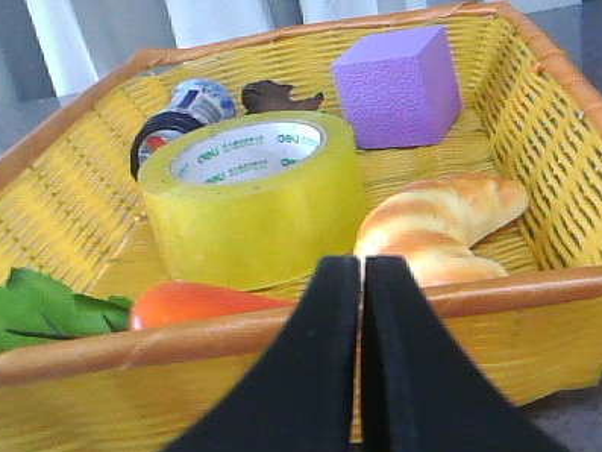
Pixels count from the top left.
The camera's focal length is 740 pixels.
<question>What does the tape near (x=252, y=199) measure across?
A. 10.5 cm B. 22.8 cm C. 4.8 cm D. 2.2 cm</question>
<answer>A</answer>
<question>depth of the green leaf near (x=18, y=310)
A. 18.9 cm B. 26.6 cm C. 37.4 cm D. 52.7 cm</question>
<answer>B</answer>
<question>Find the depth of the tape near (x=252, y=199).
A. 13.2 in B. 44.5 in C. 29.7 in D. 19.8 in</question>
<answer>A</answer>
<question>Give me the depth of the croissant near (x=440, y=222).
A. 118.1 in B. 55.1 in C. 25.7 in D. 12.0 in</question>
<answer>D</answer>
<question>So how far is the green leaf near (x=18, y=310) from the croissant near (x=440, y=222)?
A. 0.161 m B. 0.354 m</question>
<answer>A</answer>
